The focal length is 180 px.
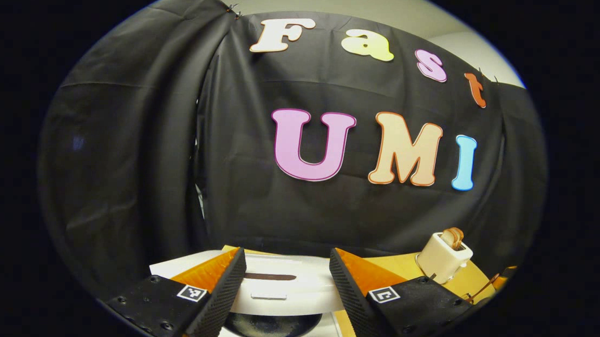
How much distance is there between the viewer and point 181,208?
1.828 feet

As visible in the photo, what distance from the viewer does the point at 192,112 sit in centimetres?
56.0

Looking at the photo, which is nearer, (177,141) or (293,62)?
(177,141)

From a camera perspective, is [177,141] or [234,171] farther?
[234,171]

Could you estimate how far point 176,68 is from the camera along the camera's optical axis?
407mm

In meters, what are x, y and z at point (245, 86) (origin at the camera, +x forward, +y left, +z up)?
(0.633, 0.225, 0.398)

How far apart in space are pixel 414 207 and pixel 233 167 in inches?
32.17

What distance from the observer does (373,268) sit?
0.103m

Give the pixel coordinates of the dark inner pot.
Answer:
(273,325)

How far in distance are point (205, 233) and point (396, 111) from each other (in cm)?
105.6

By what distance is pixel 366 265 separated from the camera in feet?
0.359

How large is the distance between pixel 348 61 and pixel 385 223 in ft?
2.676

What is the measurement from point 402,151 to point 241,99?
693 mm

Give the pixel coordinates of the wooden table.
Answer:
[477, 282]

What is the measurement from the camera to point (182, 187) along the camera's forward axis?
1.842 feet

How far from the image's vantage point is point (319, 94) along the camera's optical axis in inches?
24.62

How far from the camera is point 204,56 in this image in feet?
1.734

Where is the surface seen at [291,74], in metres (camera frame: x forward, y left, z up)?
(0.631, 0.030, 0.449)

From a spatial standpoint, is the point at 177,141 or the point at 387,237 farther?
the point at 387,237
